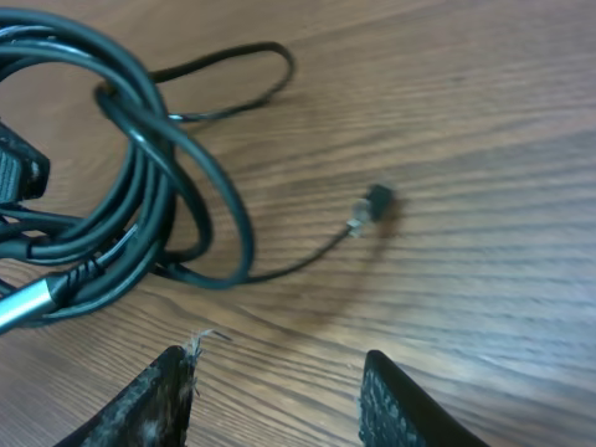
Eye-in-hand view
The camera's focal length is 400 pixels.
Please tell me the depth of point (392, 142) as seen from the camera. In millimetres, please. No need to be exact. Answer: 240 millimeters.
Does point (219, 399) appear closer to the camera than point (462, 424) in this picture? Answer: Nope.
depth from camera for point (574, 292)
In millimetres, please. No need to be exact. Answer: 169 millimeters.
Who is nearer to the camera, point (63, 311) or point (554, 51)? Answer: Point (63, 311).
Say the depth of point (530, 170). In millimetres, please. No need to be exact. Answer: 195 millimeters.
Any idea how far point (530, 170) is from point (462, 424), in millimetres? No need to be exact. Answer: 120 millimeters.
